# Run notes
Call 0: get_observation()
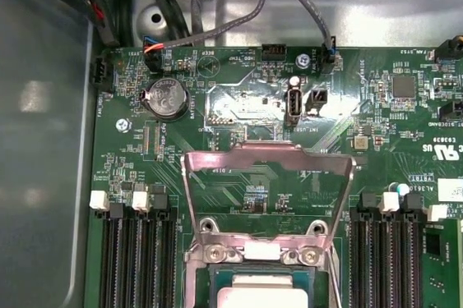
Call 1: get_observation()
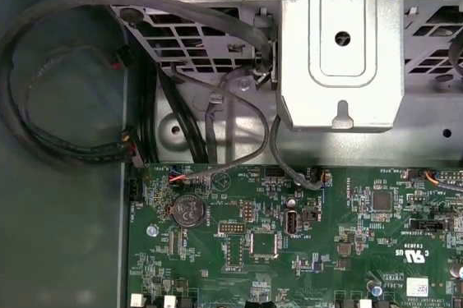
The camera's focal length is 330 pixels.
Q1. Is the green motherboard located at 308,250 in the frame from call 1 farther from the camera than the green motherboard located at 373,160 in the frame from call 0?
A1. Yes

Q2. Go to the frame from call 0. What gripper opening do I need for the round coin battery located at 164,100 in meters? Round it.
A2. 0.02 m

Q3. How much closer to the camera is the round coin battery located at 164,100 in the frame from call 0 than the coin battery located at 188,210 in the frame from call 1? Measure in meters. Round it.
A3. 0.04 m

